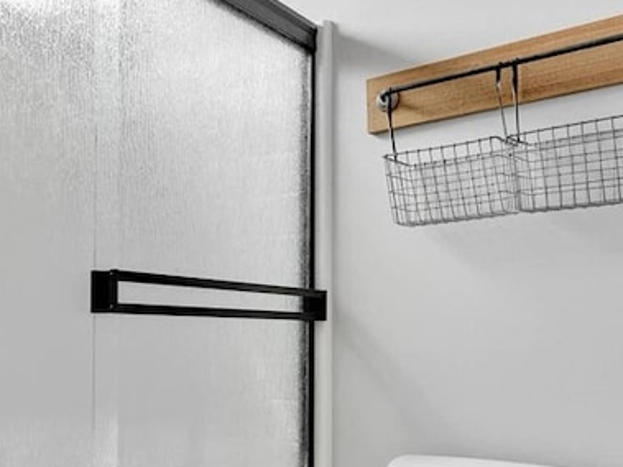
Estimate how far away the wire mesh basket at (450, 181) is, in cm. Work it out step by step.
Opposite edges: (387, 194), (515, 173)
Actual span ≈ 28.9 cm
Span in pixels = sqrt((515 - 387)^2 + (194 - 173)^2) = 130 px
Focal length ≈ 840 px
Distance = focal length * actual span / span in pixels = 840 * 28.9 / 130 = 186.7 cm
